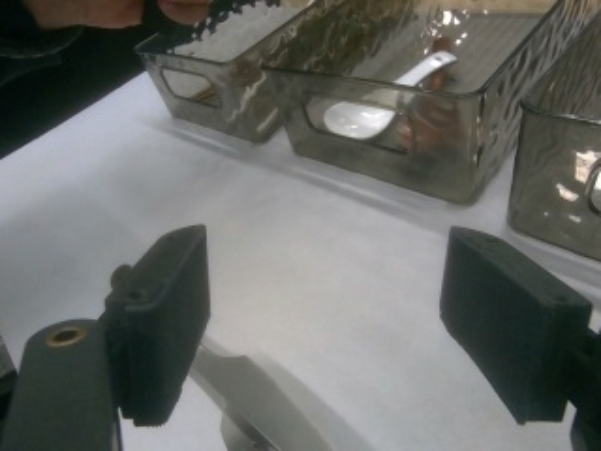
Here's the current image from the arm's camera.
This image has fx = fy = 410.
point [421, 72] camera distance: 13.1 inches
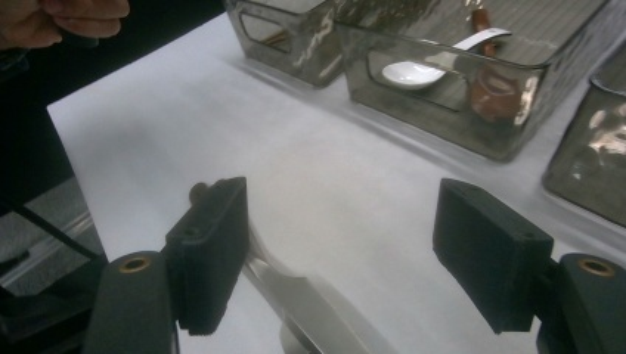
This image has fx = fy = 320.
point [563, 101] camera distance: 9.5 inches
